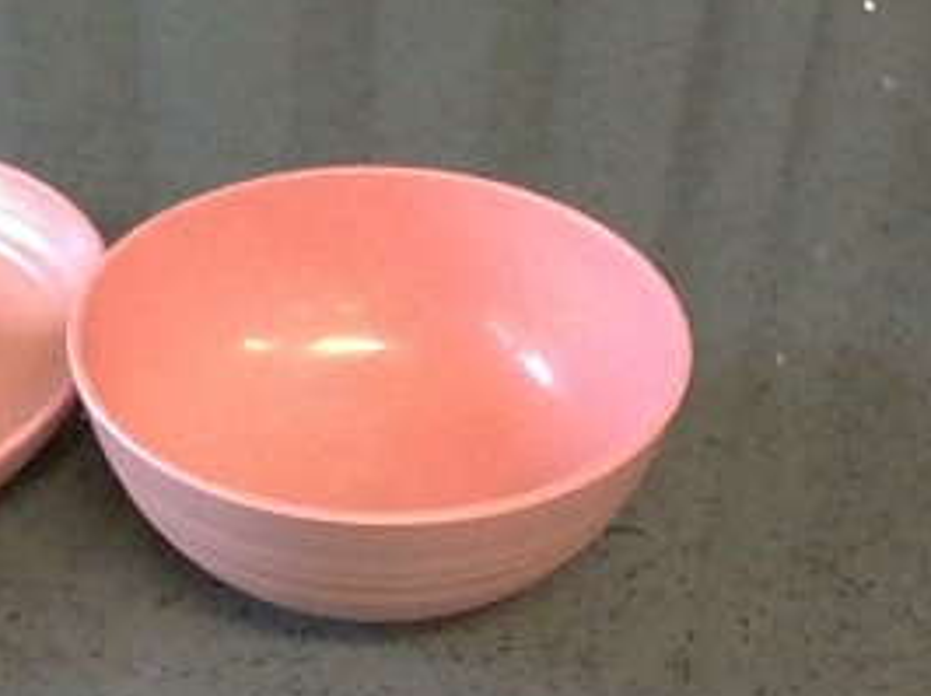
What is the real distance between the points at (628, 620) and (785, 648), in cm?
3.3
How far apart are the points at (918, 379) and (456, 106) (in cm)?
20.3
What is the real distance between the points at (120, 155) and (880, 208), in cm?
25.6
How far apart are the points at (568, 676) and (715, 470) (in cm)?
8.2
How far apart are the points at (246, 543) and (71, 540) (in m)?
0.07
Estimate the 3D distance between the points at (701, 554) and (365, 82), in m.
0.27
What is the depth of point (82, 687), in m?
0.29
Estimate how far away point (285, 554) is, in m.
0.26
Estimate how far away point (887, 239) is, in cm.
43.6
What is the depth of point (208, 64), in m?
0.55
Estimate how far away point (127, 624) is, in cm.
30.1
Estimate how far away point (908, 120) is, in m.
0.51
